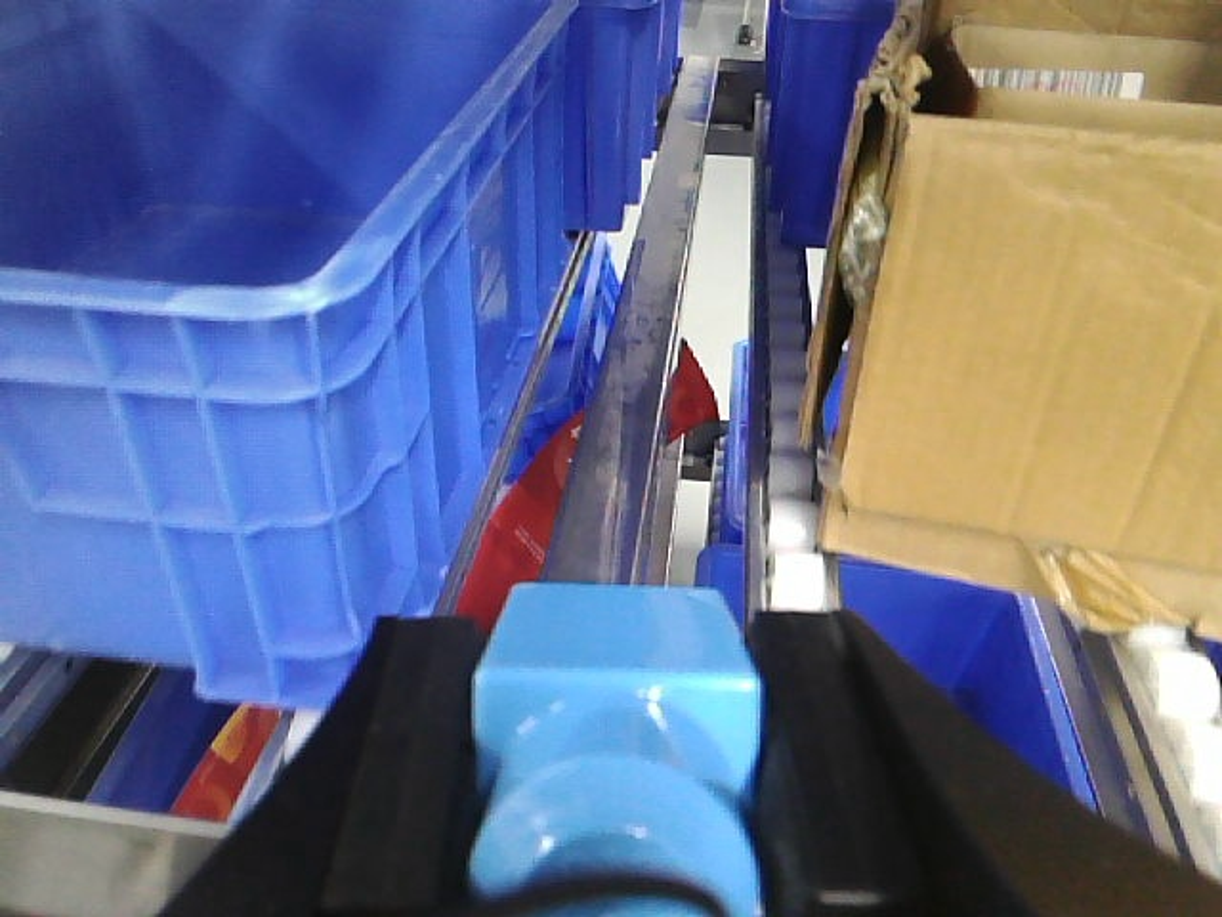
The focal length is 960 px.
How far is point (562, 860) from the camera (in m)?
0.077
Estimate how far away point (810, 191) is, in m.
0.665
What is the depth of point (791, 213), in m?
0.662
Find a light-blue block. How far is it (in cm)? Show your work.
Location: (611, 669)
Endpoints: (477, 745), (759, 752)
Size in pixels = sqrt((759 - 477)^2 + (752 - 745)^2) = 282 px
Actual size: about 2.7 cm
Distance = focal length * actual size / size in pixels = 960 * 2.7 / 282 = 9.2 cm
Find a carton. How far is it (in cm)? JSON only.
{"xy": [1030, 304], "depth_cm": 30.9}
